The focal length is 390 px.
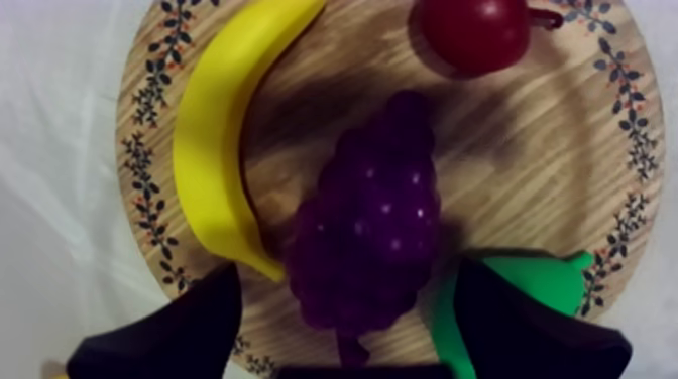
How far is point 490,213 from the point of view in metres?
0.201

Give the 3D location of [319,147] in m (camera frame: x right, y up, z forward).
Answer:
(-0.010, 0.024, 0.204)

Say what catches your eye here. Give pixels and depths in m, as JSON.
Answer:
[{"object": "small red fruit", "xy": [475, 30], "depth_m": 0.134}, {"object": "green toy pear", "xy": [550, 283], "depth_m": 0.168}]

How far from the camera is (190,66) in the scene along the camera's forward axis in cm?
19.4

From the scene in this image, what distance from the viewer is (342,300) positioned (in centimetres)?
16.6

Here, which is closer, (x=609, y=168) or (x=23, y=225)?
(x=609, y=168)

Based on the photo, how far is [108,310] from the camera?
0.274 m

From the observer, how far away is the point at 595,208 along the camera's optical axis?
0.601ft

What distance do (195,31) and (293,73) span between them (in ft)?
0.195

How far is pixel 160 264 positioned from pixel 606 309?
0.289 m

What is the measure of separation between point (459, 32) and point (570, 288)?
5.37 inches

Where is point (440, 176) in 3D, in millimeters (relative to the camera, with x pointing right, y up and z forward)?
(53, 8, 199)

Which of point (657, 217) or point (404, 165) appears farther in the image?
point (657, 217)

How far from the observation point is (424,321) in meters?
0.227

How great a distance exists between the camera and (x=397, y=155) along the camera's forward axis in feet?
0.534

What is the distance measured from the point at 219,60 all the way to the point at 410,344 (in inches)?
7.75

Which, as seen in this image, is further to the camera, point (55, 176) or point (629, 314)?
point (55, 176)

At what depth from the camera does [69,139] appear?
0.754 feet
